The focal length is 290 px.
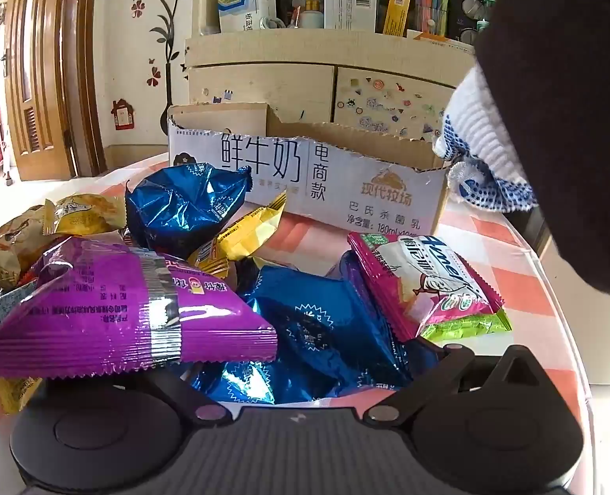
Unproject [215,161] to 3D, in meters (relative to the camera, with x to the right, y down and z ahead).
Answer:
(-0.086, -0.084, 0.267)

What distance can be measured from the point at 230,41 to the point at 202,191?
36.8 centimetres

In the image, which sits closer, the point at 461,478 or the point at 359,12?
the point at 461,478

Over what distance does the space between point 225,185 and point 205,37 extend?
396mm

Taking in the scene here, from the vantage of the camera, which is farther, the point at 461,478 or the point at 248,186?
the point at 248,186

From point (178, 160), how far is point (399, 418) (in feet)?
0.992

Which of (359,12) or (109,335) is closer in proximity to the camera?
(109,335)

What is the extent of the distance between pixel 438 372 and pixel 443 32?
0.491 m

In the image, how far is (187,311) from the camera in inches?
3.02

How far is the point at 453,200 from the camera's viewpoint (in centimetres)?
35.1

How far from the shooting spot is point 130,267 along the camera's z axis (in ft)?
0.246

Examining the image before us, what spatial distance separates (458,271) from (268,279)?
0.104m

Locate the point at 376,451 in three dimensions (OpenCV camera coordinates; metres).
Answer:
(0.013, 0.037, 0.043)

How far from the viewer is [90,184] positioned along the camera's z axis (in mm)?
322

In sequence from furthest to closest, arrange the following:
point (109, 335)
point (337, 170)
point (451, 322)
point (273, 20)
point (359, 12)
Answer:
point (273, 20) → point (359, 12) → point (337, 170) → point (451, 322) → point (109, 335)

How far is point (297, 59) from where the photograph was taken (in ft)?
1.194

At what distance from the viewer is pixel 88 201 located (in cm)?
20.3

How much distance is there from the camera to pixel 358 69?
0.348 meters

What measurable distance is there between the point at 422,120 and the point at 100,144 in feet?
4.617

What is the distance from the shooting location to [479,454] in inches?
1.44

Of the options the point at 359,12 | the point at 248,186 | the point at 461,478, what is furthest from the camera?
the point at 359,12

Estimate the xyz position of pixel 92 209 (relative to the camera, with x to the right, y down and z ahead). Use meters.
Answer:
(-0.174, -0.034, 0.194)

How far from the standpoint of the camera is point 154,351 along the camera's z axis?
6.8cm
